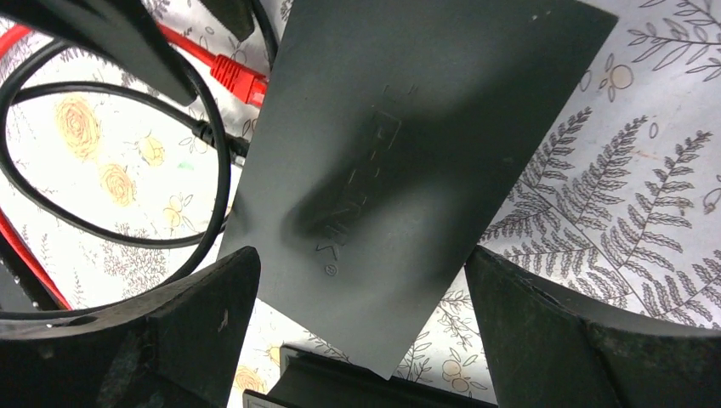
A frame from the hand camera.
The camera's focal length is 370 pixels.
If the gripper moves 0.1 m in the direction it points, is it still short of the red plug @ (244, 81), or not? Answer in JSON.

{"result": false}

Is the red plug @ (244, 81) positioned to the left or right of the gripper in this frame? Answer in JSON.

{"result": "left"}

